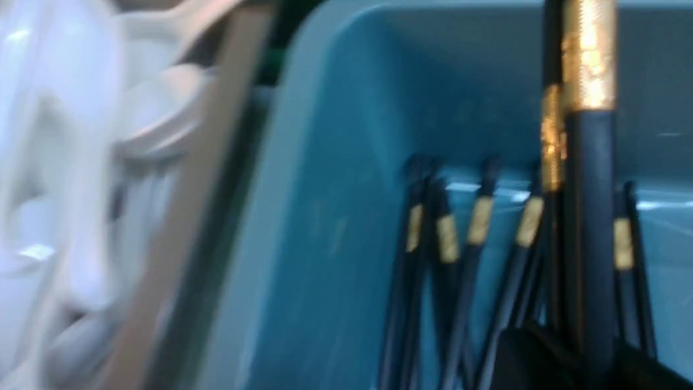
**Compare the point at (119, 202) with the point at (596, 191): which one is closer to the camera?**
the point at (596, 191)

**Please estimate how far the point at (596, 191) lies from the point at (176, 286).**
150 millimeters

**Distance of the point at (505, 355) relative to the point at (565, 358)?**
10 millimeters

